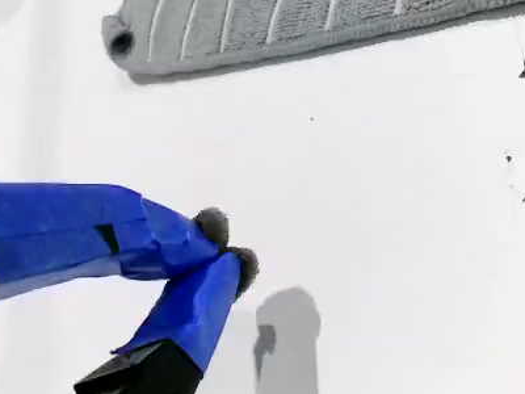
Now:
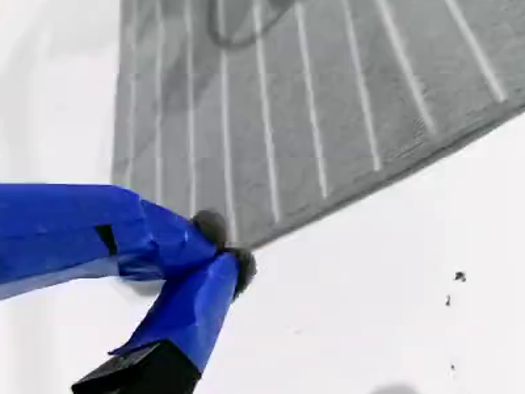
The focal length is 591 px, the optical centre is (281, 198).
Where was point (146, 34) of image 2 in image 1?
out of view
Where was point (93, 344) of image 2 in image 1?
[88, 151]
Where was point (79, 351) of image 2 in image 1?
[74, 158]
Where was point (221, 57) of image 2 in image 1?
out of view
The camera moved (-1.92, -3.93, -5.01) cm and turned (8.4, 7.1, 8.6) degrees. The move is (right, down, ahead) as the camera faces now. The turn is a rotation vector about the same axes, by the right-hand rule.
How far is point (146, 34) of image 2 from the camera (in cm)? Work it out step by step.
Match in image 1: out of view, so can't triangulate
Depth by eye ≈ 33.2 cm
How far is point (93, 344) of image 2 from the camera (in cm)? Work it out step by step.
Match in image 1: (88, 151)
Lens distortion: small
Without the rotation = (88, 151) rotated by (-8.4, -7.1, -8.6) degrees = (4, 274)
Parallax in x = 4 − 93 = -89 px
Pixels from centre = 4 − 281 = -277 px
Depth = (focal length × move right − pixels from centre × move ahead) / parallax = (591 × (-1.92) − (-277) × (-5.01)) / (-89) = (-1134.72 − 1387.77) / (-89) = -2522.49 / (-89) = 28.3 cm
